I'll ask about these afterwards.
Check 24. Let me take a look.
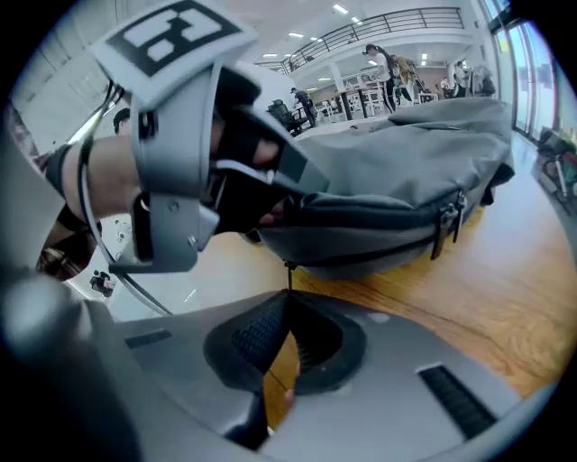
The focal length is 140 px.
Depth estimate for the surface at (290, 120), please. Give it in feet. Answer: 9.6 feet.
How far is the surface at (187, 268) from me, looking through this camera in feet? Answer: 0.3 feet.
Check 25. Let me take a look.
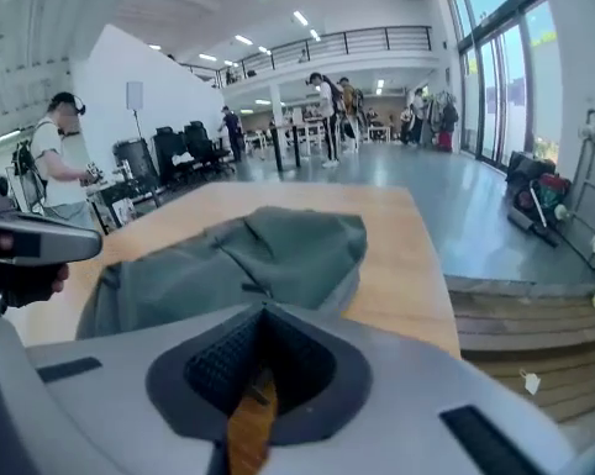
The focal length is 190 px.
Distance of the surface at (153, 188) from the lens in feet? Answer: 4.7 feet.
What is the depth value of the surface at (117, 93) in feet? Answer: 5.5 feet.
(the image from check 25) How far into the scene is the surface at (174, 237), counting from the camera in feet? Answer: 1.6 feet.
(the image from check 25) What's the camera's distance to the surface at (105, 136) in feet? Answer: 5.7 feet.
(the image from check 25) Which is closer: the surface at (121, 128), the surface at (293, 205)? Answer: The surface at (293, 205).
